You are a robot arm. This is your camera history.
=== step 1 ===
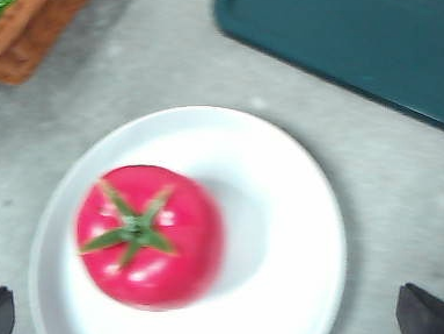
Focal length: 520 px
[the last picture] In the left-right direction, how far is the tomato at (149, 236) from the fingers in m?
Left 0.027 metres.
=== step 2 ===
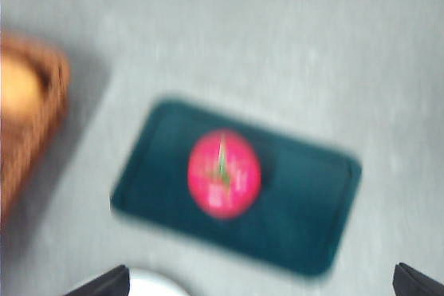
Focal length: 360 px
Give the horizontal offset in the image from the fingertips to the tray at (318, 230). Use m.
Right 0.066 metres.
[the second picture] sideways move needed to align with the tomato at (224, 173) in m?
Left 0.037 metres.
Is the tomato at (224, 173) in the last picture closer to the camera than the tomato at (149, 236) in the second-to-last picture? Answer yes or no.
No.
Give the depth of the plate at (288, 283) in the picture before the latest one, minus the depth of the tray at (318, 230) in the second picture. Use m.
-0.124 metres.
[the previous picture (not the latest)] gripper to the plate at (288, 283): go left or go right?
Right.
